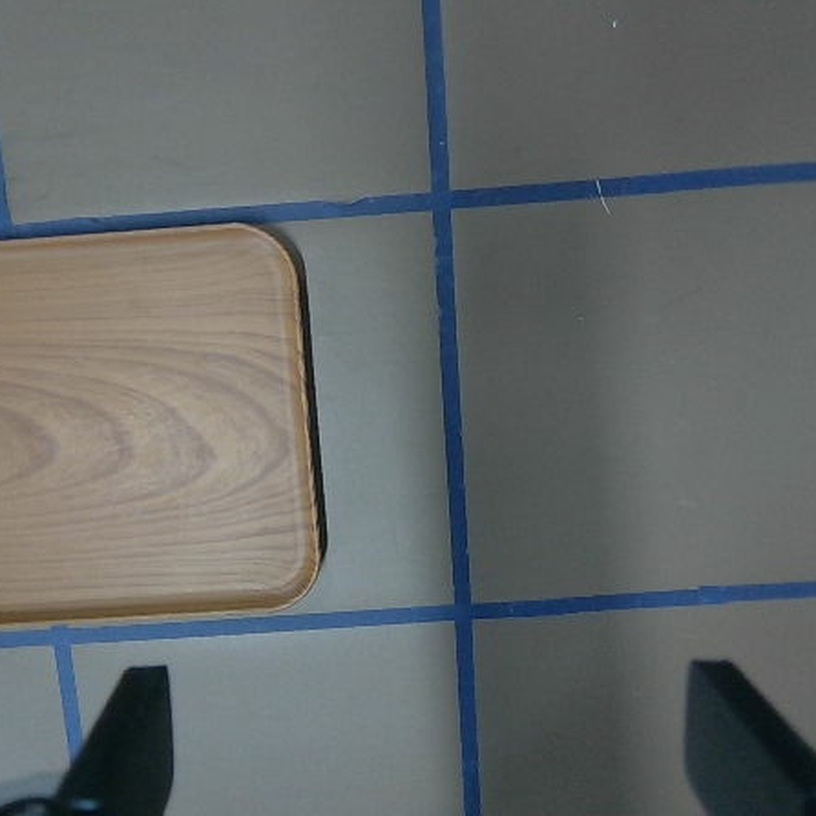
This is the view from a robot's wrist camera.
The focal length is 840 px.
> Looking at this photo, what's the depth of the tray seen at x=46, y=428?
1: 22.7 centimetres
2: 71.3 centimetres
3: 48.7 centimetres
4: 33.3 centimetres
3
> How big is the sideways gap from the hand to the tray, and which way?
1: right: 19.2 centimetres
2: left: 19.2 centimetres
2
